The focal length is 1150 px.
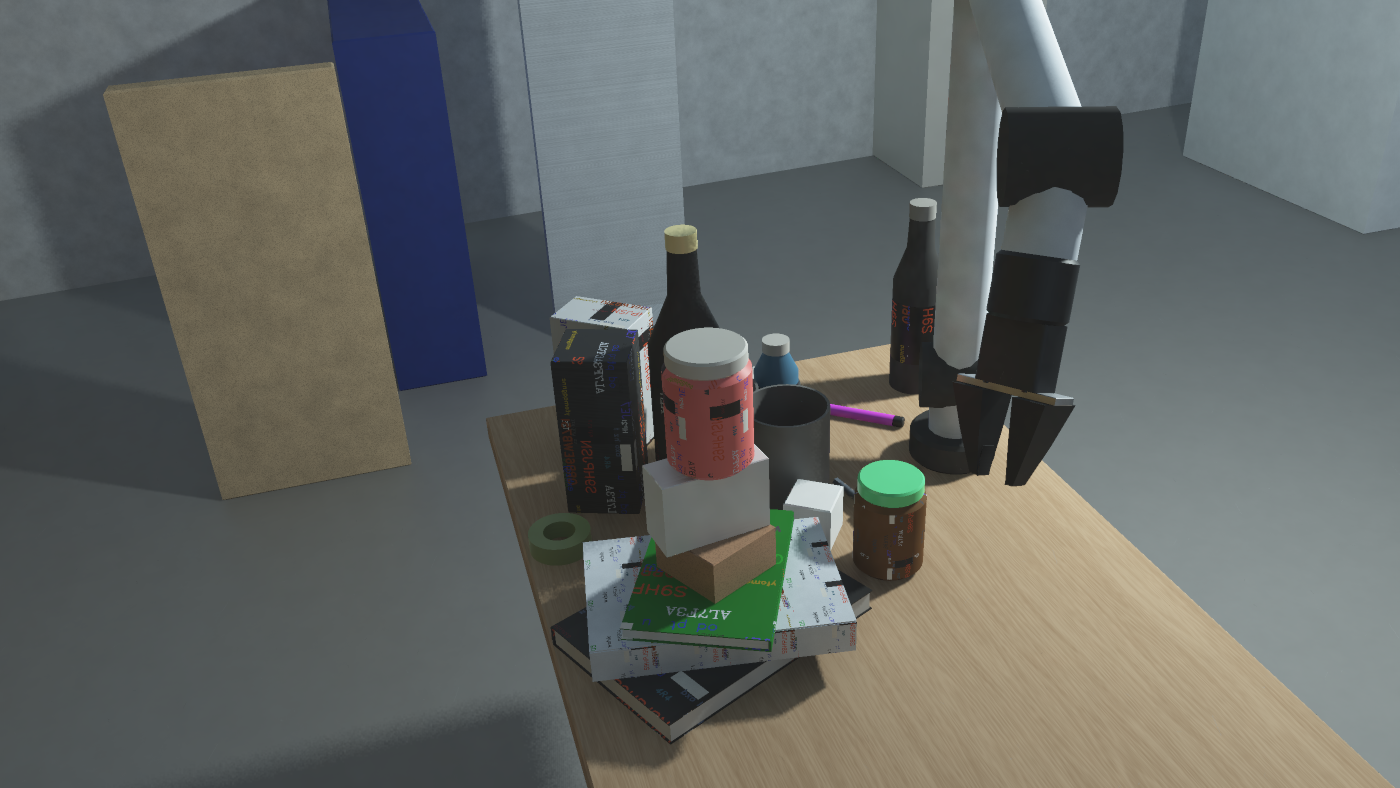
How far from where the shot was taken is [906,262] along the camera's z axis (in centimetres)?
132.1

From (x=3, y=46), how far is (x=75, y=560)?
1640 millimetres

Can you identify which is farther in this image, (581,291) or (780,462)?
(581,291)

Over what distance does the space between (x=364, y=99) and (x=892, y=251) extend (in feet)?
5.220

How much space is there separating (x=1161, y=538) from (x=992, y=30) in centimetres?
145.6

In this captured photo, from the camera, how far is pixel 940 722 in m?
0.919

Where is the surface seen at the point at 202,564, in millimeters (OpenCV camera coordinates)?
(-936, 321, 2167)

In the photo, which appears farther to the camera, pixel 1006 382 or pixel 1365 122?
pixel 1365 122

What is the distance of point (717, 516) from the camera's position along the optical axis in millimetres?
954

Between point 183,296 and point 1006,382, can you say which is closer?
point 1006,382

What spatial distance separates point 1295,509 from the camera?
2.168 meters

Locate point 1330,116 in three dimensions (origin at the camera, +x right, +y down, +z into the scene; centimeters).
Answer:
(183.1, -80.6, 334.6)

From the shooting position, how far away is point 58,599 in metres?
2.093

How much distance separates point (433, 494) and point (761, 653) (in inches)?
59.37

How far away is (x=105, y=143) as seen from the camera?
3241mm

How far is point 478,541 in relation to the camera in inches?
86.34

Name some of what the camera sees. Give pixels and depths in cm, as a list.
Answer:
- box (704,505): 94.3 cm

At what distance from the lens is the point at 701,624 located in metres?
0.937
